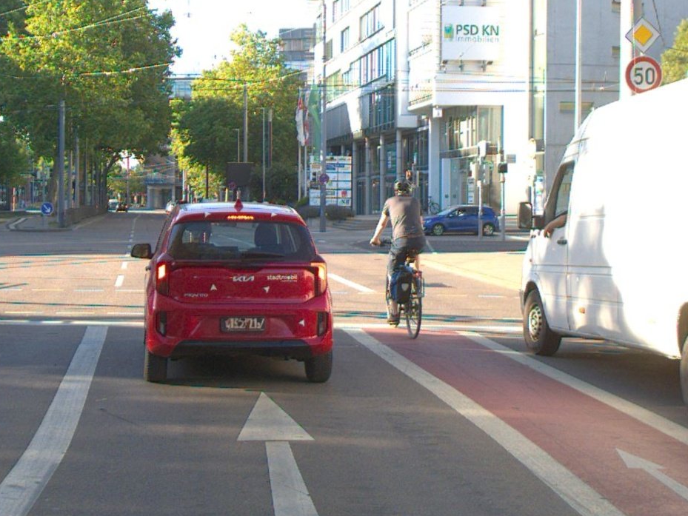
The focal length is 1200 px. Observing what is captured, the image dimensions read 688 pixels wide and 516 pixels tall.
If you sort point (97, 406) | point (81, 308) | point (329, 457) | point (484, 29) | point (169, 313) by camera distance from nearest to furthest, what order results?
point (329, 457), point (97, 406), point (169, 313), point (81, 308), point (484, 29)

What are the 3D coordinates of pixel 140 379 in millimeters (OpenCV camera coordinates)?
(-1744, 993, 10237)

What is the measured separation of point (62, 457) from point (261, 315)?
303 centimetres

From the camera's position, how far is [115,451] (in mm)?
7341

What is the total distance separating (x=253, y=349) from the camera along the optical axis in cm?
1022

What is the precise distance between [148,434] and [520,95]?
66.9m

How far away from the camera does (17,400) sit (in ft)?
29.6

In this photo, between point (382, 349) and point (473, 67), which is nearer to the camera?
point (382, 349)

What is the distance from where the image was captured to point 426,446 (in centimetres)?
762

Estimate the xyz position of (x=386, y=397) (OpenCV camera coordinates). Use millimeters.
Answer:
(334, 1044, 9459)

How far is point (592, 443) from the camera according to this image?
26.0ft

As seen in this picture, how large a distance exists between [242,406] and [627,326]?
3674mm

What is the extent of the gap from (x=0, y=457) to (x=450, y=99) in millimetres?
66280

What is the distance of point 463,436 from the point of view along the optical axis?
7.92 m

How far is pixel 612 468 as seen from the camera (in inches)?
281

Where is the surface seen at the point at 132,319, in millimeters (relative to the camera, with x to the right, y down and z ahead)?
(-2661, 736, 15008)

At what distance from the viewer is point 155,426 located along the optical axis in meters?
8.10

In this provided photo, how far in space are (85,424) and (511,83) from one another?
66.5 metres

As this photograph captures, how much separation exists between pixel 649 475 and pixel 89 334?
7.77m

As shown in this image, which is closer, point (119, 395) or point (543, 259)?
point (119, 395)

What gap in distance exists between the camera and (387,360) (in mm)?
11596

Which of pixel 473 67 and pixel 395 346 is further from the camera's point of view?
pixel 473 67

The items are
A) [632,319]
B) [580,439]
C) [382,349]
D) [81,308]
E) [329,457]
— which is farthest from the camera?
[81,308]
